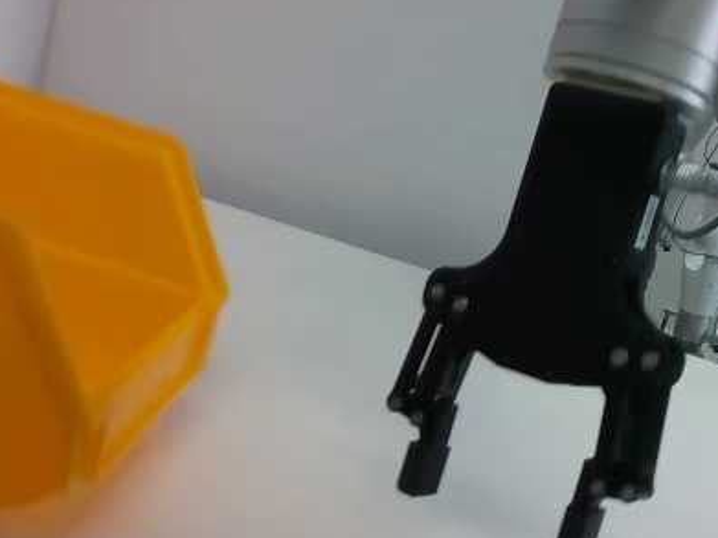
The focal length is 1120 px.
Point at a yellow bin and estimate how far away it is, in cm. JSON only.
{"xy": [33, 320], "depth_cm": 35.6}
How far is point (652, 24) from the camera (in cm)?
34.9
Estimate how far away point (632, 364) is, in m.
0.357
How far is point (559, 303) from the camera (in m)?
0.362
